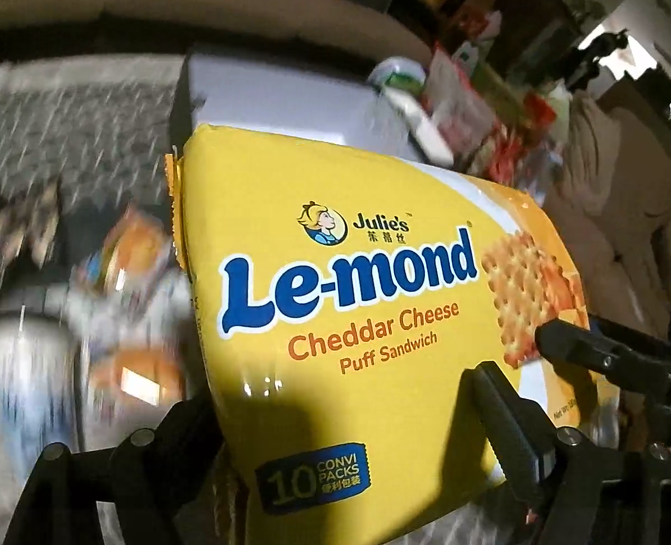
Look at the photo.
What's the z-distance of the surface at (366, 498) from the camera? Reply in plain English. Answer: The depth is 3.6 inches.
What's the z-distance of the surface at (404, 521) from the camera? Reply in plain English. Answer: The depth is 3.7 inches.
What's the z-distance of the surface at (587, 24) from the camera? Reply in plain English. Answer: The depth is 65.6 inches.
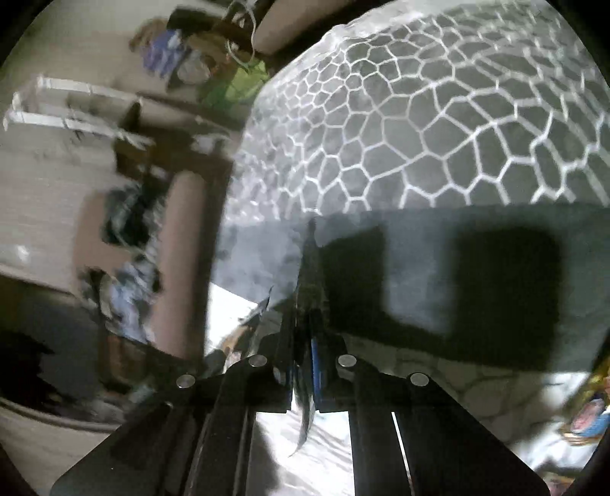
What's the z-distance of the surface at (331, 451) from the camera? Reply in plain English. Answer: The depth is 5.1 inches.
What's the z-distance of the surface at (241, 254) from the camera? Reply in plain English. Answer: The depth is 10.8 inches.
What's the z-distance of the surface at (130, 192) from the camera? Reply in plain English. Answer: The depth is 29.4 inches.
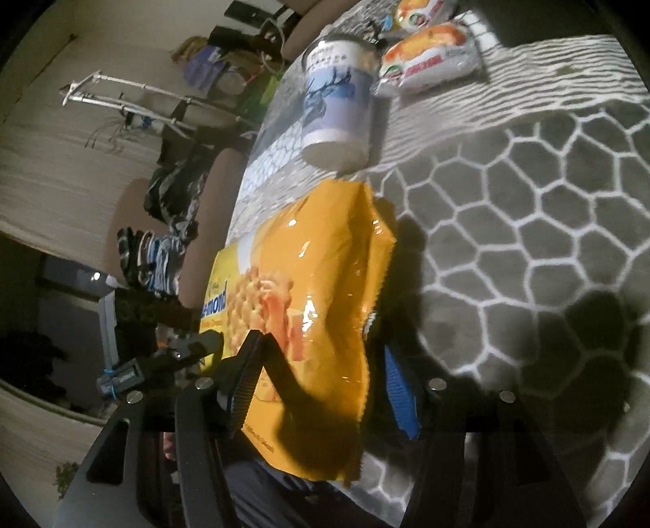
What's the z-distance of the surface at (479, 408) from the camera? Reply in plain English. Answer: The depth is 2.4 inches.
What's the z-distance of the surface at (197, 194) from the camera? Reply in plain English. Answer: The depth is 39.6 inches.
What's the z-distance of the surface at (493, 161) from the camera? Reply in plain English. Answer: The depth is 4.1 inches.
